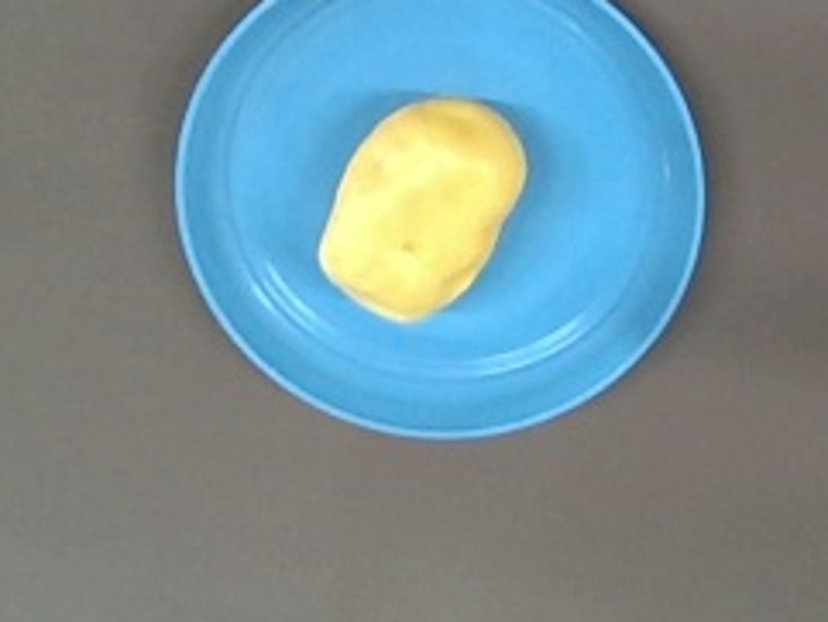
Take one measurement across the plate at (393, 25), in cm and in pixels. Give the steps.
Actual span ≈ 20.0 cm
Edges: (176, 190), (702, 190)
Span in pixels = 702 − 176 = 526 px
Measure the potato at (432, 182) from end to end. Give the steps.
Actual span ≈ 8.6 cm
Edges: (372, 311), (471, 99)
Span in pixels = √((471 − 372)² + (311 − 99)²) = 234 px
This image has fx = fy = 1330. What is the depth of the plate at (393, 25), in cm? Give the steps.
Distance from the camera = focal length × actual span / span in pixels = 1330 × 20.0 / 526 = 50.6 cm
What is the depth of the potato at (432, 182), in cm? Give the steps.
Distance from the camera = focal length × actual span / span in pixels = 1330 × 8.6 / 234 = 48.9 cm
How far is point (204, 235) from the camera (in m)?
0.515
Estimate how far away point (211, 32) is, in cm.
50.5
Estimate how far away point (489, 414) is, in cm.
53.9
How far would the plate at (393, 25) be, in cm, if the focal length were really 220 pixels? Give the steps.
Distance from the camera = focal length × actual span / span in pixels = 220 × 20.0 / 526 = 8.4 cm
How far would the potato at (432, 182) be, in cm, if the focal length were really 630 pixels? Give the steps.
Distance from the camera = focal length × actual span / span in pixels = 630 × 8.6 / 234 = 23.2 cm
